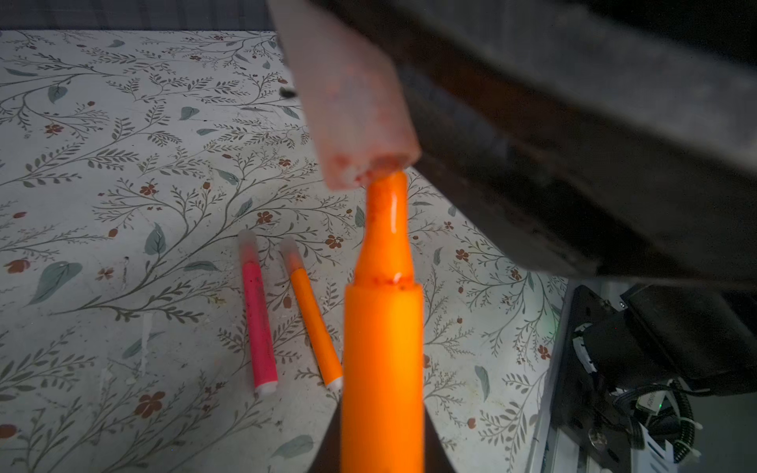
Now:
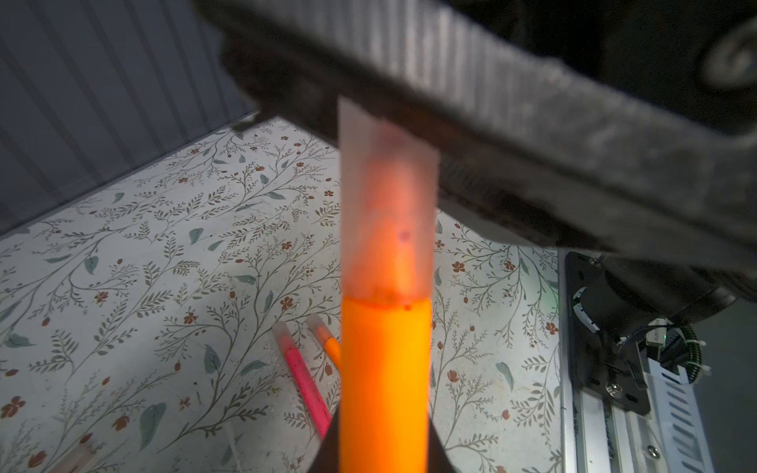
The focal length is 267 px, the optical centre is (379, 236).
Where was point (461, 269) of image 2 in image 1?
[465, 258]
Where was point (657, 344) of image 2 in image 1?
[648, 410]
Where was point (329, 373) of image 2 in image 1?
[287, 305]
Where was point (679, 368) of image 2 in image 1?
[667, 443]
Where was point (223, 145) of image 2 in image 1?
[251, 45]
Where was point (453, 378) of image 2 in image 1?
[424, 364]
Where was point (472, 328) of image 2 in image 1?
[460, 320]
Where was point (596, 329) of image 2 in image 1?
[593, 370]
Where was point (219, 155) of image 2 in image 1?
[244, 52]
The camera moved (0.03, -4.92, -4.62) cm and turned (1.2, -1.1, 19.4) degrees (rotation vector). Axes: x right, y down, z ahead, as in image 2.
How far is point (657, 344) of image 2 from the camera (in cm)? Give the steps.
In image 1: (648, 410)
Lens distortion: small, but non-square pixels can throw off triangulation
Depth ≈ 32.4 cm
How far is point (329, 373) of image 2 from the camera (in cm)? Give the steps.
In image 1: (287, 305)
Lens distortion: small, but non-square pixels can throw off triangulation
Depth ≈ 27.8 cm
